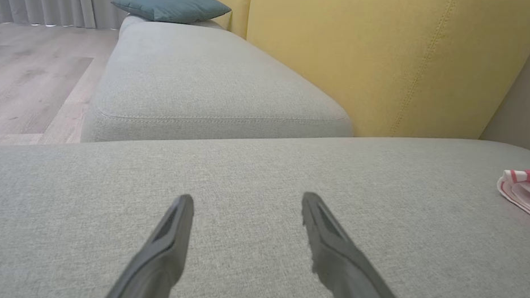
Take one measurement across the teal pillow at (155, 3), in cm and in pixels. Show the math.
True span ≈ 65.1 cm
Opposite edges: (112, 0), (230, 10)
Span in the image = √((230 − 112)² + (10 − 0)²) = 118 px
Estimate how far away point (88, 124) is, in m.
0.492
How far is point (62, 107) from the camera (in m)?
1.208
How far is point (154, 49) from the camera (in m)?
0.757
